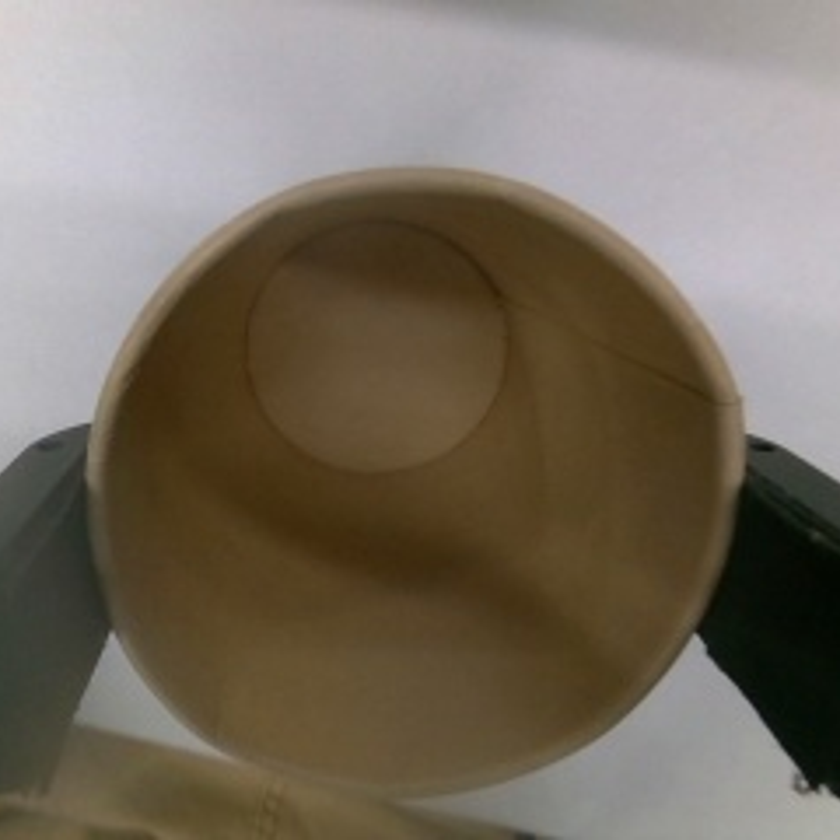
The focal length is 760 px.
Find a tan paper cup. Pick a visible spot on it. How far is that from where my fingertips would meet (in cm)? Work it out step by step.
Where the fingertips would meet: at (384, 463), depth ≈ 11.2 cm
Tan paper cup: at (414, 456), depth ≈ 16.2 cm
Forward = object depth - fingertip depth = 16.2 - 11.2 = 5.0 cm
Right of the fingertips ≈ 1.0 cm
Down from the fingertips ≈ 0.1 cm
Straight-line distance = √(forward² + right² + down²) = √(5.0² + 1.0² + 0.1²) = 5.1 cm
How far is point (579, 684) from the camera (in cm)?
8.1
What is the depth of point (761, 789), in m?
0.227
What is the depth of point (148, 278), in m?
0.188
